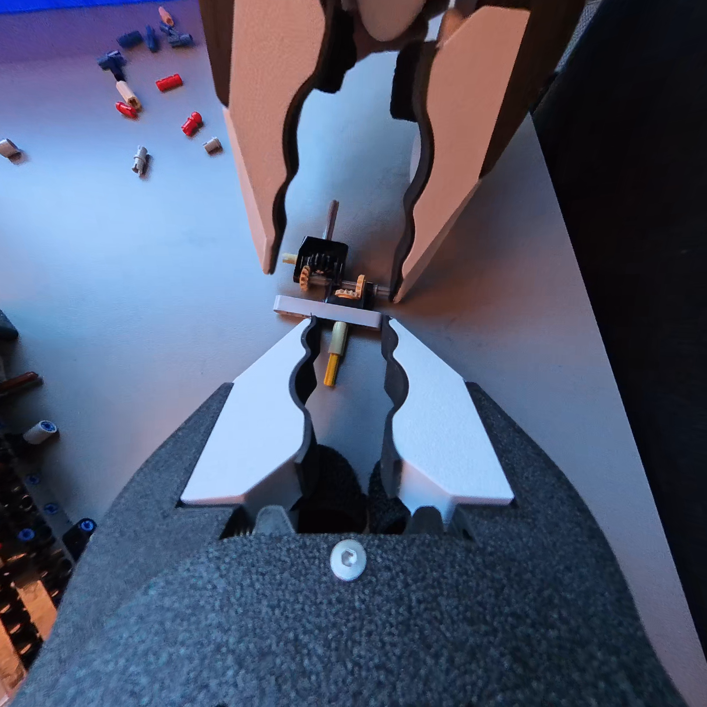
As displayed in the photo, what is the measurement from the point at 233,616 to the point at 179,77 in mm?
276

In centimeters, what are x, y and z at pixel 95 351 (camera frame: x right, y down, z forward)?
(-12.9, -0.1, 14.9)

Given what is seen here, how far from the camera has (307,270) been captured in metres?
0.149

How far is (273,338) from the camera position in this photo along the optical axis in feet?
0.498

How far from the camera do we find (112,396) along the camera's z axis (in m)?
0.144

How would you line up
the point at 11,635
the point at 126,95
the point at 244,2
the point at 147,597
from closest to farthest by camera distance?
1. the point at 147,597
2. the point at 244,2
3. the point at 11,635
4. the point at 126,95

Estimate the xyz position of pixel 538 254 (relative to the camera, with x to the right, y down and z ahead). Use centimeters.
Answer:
(10.3, -5.5, 16.5)

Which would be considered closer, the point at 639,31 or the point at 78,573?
the point at 78,573

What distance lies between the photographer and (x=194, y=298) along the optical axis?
0.156m

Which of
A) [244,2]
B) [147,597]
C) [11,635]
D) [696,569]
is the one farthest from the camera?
[696,569]

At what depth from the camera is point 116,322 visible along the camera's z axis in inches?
6.01

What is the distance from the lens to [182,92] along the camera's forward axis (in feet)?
0.626

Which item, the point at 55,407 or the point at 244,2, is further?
the point at 55,407

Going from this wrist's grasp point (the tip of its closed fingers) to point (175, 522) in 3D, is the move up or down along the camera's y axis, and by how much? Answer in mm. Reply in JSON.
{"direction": "down", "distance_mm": 48}

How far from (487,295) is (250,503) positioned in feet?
0.485

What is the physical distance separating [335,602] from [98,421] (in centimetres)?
15.2

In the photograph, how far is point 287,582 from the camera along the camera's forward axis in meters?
0.047

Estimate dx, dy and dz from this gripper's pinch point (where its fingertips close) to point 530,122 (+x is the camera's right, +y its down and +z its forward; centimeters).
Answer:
(11.2, -13.2, 3.5)

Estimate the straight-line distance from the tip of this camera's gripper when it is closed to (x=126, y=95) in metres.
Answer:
0.201

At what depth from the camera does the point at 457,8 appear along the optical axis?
3.52 inches

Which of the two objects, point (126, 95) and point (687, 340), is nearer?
point (687, 340)

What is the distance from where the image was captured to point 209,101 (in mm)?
189

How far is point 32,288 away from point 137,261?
54 millimetres

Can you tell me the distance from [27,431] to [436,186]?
210mm

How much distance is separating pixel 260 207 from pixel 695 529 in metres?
0.222

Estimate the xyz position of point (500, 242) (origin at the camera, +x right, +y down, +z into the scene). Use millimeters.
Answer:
(82, -62, 167)

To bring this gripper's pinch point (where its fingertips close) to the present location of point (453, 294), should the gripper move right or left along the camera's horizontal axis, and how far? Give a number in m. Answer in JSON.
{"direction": "right", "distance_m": 0.054}
